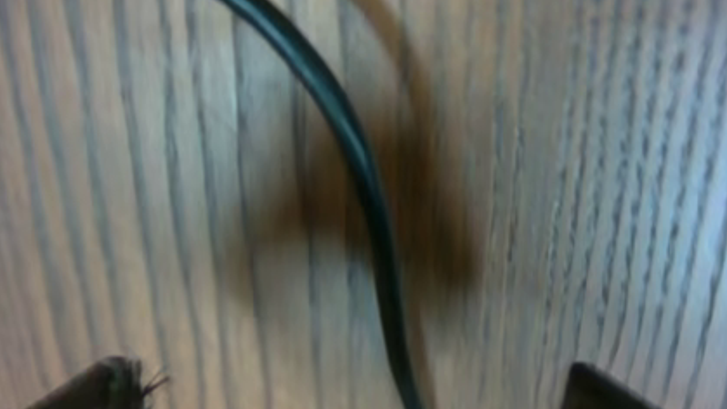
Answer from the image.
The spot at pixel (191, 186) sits 0.12 metres from the camera.
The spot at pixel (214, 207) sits 0.12 metres from the camera.
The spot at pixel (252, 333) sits 0.13 metres from the camera.
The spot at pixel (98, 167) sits 0.12 metres from the camera.
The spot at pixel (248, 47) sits 0.11 metres from the camera.
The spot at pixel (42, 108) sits 0.12 metres from the camera.
